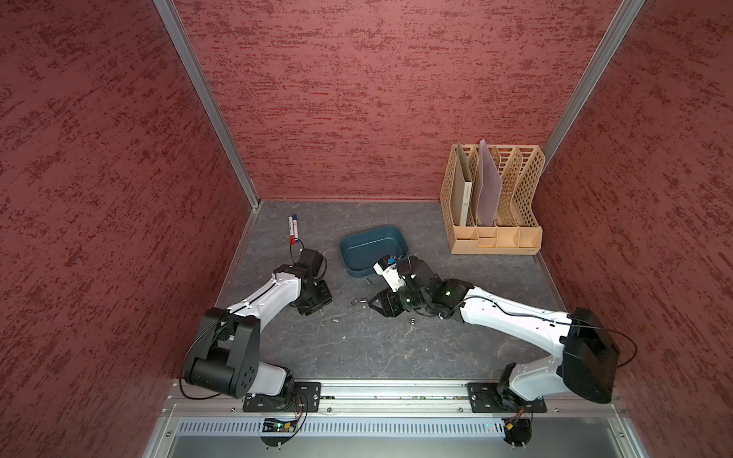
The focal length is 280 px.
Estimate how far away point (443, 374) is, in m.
0.80
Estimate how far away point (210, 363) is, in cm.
43.8
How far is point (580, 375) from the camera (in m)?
0.43
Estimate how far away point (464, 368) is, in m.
0.81
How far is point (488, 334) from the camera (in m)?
0.88
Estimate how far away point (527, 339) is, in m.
0.49
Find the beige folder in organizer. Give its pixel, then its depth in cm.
(462, 181), 88.0 cm
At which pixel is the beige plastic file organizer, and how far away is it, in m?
(518, 231), 1.021 m
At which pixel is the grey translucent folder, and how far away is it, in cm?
(487, 194), 105.0 cm
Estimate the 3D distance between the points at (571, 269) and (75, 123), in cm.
134.2
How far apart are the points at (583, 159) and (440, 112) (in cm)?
48.6
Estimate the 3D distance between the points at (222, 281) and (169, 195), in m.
0.40
